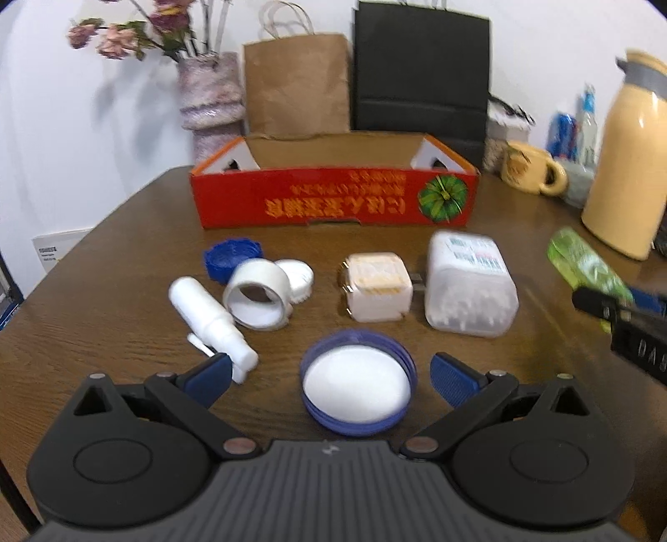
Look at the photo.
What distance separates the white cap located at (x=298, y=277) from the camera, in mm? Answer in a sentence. The white cap located at (x=298, y=277) appears at a camera distance of 243 mm.
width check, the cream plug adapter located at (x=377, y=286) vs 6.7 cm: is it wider No
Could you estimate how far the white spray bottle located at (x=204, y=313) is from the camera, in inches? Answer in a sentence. The white spray bottle located at (x=204, y=313) appears at a camera distance of 7.8 in.
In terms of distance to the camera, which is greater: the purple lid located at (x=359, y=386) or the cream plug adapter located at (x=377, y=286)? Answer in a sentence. As for the purple lid located at (x=359, y=386) and the cream plug adapter located at (x=377, y=286), the farther away is the cream plug adapter.
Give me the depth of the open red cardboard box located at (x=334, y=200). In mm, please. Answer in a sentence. Along the camera's viewing axis, the open red cardboard box located at (x=334, y=200) is 333 mm out.
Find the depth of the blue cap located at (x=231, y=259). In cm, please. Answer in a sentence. Along the camera's viewing axis, the blue cap located at (x=231, y=259) is 27.3 cm out.
